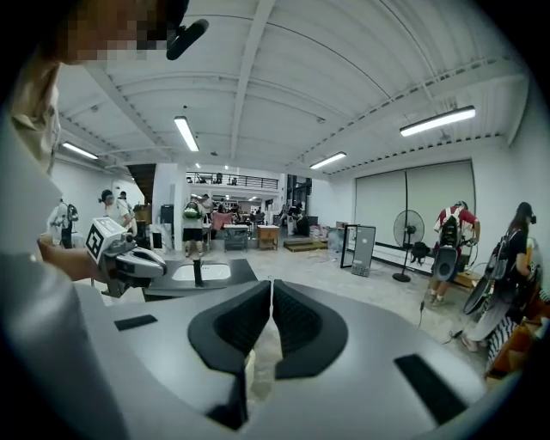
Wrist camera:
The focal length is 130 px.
depth of the spot at pixel <166, 136>
1. 2.2 metres
2. 3.2 metres
1

I'd like to know the distance between the spot at pixel <271, 253> and the spot at pixel <166, 136>.
1. 4.2 metres
2. 7.9 metres
1

Judging from the image, how far is the spot at pixel <369, 192> from the spot at pixel <380, 266>?
1. 2.3 metres
2. 7.2 metres
3. 4.1 metres
4. 1.3 metres
1

